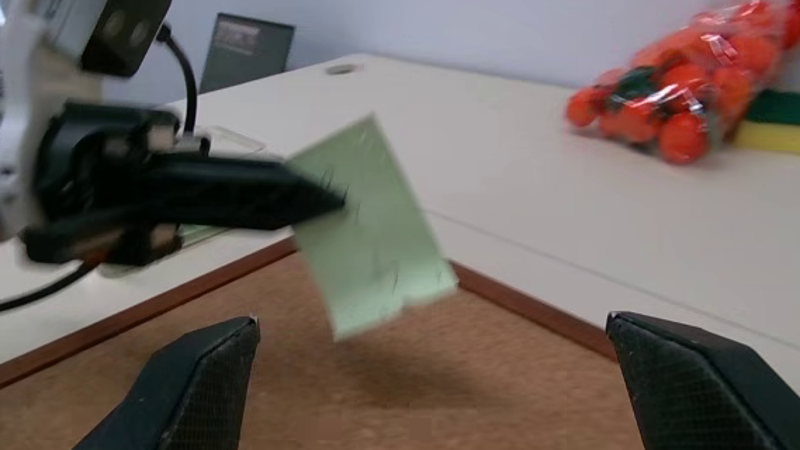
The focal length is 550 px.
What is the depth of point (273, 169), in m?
0.221
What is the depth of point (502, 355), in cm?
26.9
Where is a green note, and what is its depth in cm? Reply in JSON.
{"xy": [370, 225], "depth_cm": 22.8}
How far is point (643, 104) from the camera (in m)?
0.474
